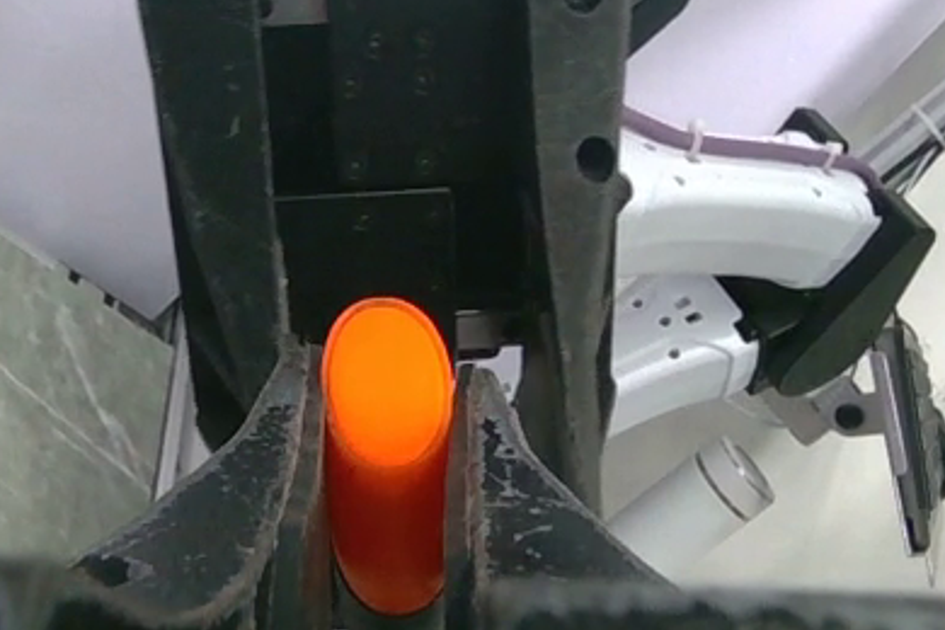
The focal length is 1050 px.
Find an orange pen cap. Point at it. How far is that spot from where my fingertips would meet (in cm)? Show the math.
Where the fingertips would meet: pixel (407, 381), depth ≈ 14.9 cm
Orange pen cap: pixel (386, 350), depth ≈ 12.6 cm
Ahead = object depth − fingertip depth = 12.6 − 14.9 = -2.3 cm
Right of the fingertips ≈ -0.2 cm
Down from the fingertips ≈ -0.6 cm
Straight-line distance = √(ahead² + right² + down²) = √((-2.3)² + (-0.2)² + (-0.6)²) = 2.4 cm
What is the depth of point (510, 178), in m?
0.229
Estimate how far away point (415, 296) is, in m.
0.233
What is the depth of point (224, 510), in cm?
9.0
